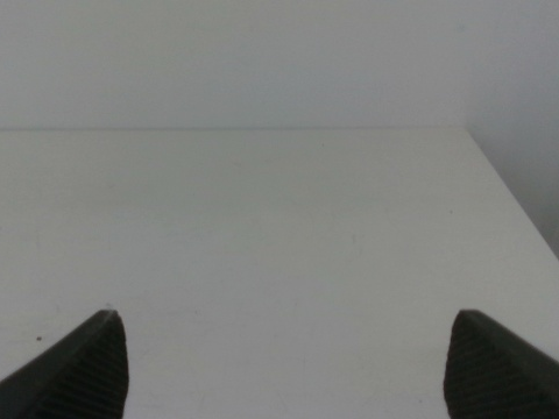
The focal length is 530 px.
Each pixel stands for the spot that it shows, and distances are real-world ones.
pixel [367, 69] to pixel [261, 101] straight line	0.13 m
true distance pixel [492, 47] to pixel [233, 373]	0.47 m
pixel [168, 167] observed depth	0.55 m
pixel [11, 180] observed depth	0.52 m
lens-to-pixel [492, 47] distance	0.60 m
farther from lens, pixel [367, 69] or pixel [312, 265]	pixel [367, 69]
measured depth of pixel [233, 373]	0.32 m
